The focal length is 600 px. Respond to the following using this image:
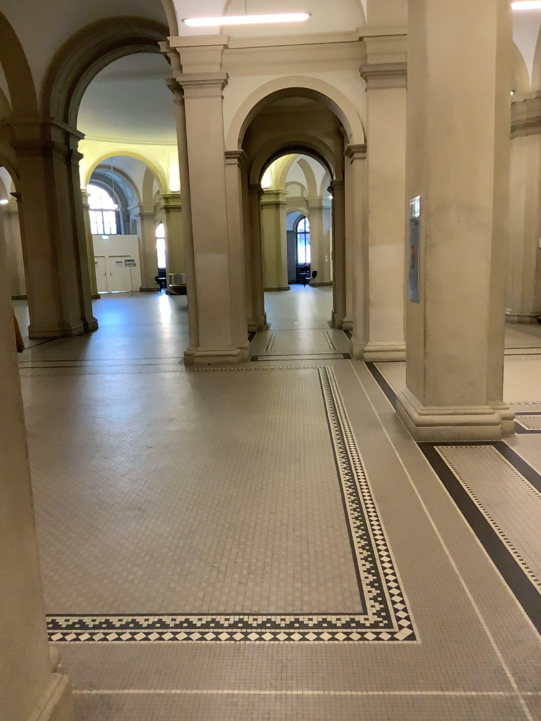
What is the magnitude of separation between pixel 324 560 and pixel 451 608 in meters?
0.71

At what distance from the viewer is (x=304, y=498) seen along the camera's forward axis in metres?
3.99

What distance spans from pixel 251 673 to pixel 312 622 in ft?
1.33

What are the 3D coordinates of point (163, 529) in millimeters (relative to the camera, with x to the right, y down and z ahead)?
(-636, 1063, 3596)

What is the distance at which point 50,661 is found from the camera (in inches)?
80.4

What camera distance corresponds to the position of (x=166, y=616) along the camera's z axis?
272 centimetres

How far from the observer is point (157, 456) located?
4.89 m

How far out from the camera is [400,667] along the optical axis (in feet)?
7.68

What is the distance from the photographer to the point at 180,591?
292cm

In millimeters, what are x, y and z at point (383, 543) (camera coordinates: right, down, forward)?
(632, 1060, 3320)

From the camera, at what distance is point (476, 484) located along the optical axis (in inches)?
161

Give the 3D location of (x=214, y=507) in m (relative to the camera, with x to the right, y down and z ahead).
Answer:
(-0.36, 1.01, 3.91)

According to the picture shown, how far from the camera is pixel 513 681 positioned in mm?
2246

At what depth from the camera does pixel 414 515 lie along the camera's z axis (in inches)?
144

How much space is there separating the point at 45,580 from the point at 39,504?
41.1 inches

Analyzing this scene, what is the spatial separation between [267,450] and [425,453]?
127 cm

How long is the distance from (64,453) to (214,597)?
2.58m
